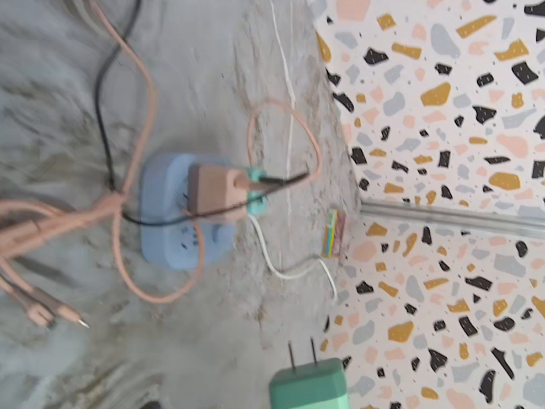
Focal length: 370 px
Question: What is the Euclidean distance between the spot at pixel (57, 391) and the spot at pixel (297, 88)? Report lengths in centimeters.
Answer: Close to 42.6 cm.

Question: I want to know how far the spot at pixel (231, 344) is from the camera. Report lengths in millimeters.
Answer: Its depth is about 487 mm.

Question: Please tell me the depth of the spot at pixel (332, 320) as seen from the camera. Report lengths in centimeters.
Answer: Depth: 84.1 cm.

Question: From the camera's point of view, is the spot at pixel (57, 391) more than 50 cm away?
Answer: no

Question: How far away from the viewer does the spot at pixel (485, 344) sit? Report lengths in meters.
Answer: The spot at pixel (485, 344) sits about 0.703 m away.

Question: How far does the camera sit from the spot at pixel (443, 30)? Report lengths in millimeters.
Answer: The spot at pixel (443, 30) sits about 530 mm away.

